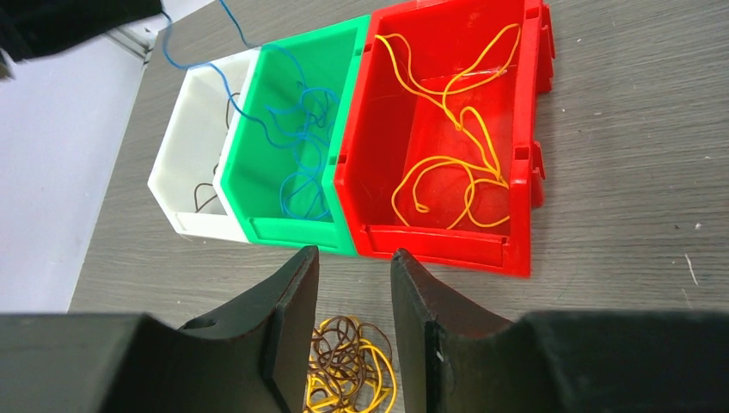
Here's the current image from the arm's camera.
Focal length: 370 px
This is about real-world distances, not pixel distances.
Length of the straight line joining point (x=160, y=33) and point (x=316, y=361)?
70 cm
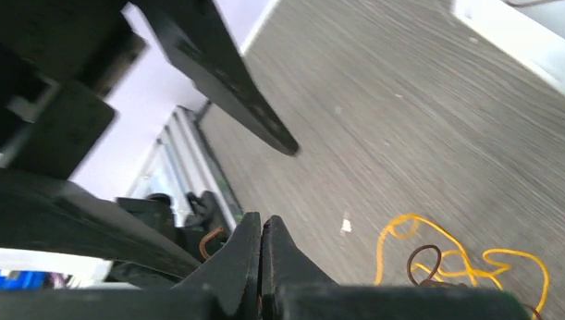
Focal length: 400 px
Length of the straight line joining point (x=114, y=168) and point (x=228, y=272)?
69 cm
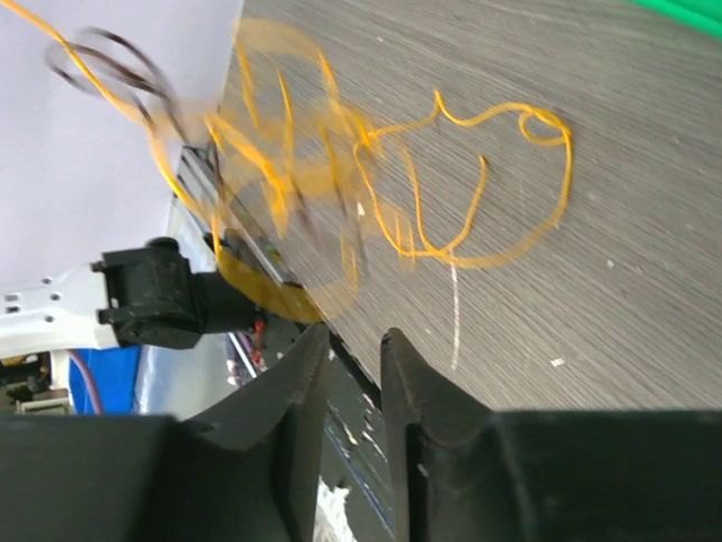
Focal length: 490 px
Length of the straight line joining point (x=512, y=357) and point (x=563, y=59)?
16 cm
